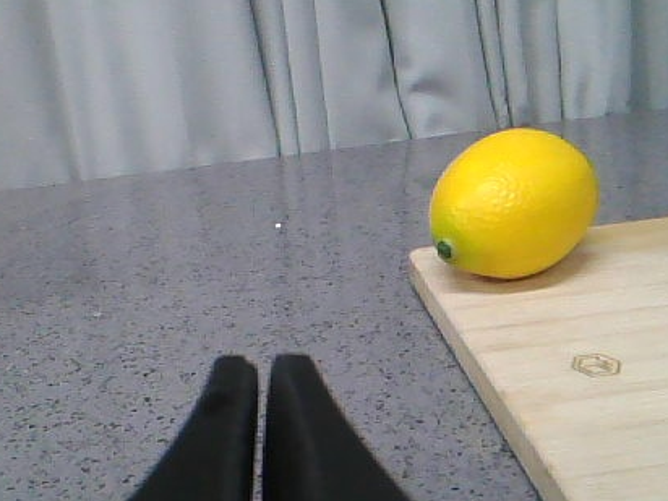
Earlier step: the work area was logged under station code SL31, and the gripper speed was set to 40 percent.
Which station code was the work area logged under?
SL31
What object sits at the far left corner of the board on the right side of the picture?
A lemon
Please determine how far apart the spot at 657,232 and the lemon at pixel 514,201 are.
117 mm.
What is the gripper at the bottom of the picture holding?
Nothing
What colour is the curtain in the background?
Light grey
Which is closer to the camera if you compare the spot at 657,232 and the spot at 657,349?
The spot at 657,349.
which one is more distant the lemon at pixel 514,201 or the spot at 514,99
The spot at 514,99.
Can you tell me which is farther away, the spot at 248,112 or the spot at 398,378?
The spot at 248,112.
